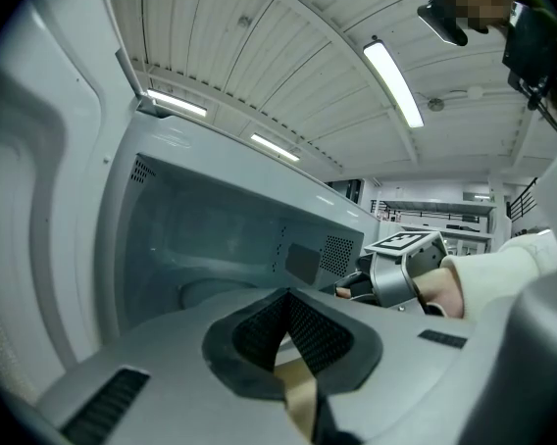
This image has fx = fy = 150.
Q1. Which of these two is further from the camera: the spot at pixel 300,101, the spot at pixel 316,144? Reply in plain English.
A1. The spot at pixel 316,144 is farther.

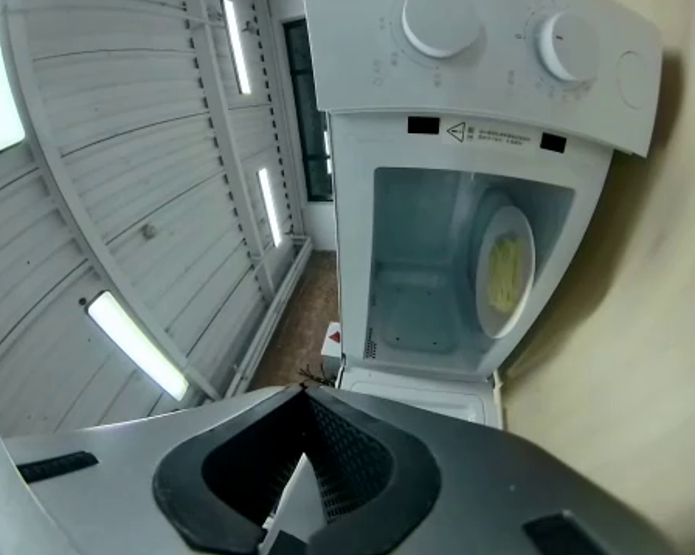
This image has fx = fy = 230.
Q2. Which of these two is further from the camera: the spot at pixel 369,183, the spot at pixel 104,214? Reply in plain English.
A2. The spot at pixel 104,214 is farther.

